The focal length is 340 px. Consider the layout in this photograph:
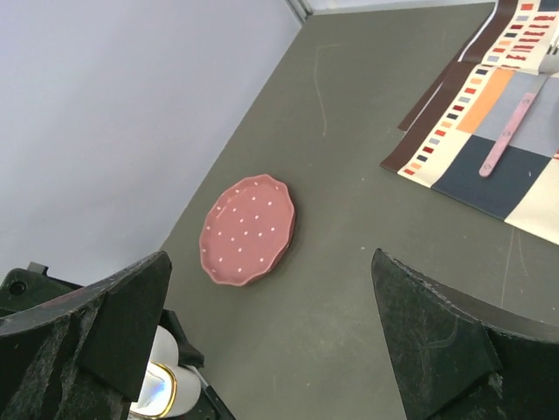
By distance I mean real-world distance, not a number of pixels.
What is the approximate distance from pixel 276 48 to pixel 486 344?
0.837 meters

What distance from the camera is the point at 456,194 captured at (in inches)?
16.28

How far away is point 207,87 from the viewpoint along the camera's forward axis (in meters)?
0.721

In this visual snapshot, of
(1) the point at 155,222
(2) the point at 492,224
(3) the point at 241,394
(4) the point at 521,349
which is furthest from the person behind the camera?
(1) the point at 155,222

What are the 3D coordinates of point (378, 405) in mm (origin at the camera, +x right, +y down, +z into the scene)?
(108, 209, 368)

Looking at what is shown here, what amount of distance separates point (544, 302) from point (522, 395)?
0.341 metres

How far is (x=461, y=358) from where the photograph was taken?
0.079 metres

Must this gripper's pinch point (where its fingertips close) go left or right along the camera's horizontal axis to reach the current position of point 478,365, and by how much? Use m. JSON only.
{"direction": "right", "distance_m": 0.046}

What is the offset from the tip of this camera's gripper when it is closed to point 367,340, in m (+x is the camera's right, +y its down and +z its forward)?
(0.108, 0.131, 0.255)

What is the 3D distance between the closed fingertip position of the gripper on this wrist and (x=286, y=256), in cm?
37.7

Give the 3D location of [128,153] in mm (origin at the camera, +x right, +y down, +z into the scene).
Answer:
(-293, -115, 663)

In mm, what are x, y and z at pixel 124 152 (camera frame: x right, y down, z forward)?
(-298, -116, 656)

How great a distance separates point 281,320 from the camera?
0.481 meters

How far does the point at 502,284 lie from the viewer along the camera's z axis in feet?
1.148

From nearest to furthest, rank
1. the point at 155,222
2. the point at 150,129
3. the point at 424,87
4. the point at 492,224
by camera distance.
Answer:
the point at 492,224 → the point at 424,87 → the point at 150,129 → the point at 155,222

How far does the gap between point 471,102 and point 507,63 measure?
0.219ft

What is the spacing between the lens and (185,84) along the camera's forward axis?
27.08 inches

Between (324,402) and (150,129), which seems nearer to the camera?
(324,402)

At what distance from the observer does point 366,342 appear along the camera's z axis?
40.4cm

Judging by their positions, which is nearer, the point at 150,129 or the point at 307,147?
the point at 307,147

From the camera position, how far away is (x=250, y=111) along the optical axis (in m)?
0.739

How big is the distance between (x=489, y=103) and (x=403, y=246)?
0.714ft

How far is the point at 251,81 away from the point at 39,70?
411 millimetres

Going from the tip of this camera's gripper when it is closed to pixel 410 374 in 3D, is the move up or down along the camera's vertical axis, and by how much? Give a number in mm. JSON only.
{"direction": "down", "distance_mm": 31}

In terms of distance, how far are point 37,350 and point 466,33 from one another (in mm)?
623

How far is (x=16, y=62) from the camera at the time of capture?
1.675 feet

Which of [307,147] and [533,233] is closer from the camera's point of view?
[533,233]
